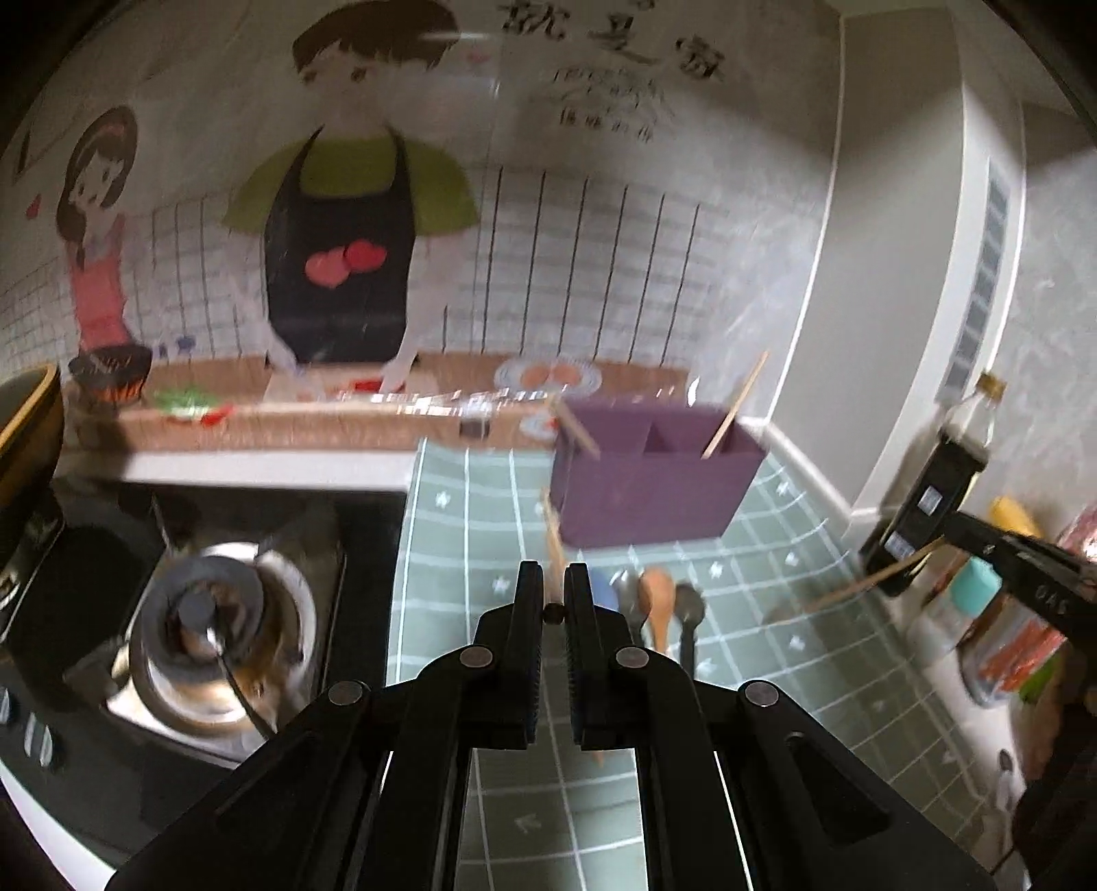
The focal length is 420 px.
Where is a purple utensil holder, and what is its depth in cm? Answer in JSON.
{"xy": [652, 494], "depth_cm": 34.8}
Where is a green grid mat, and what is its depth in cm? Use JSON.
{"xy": [467, 549], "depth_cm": 35.5}
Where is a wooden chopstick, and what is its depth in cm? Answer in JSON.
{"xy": [550, 532], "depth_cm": 37.8}
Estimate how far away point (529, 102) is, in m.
0.283
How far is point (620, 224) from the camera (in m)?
0.369
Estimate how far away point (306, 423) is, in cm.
42.1
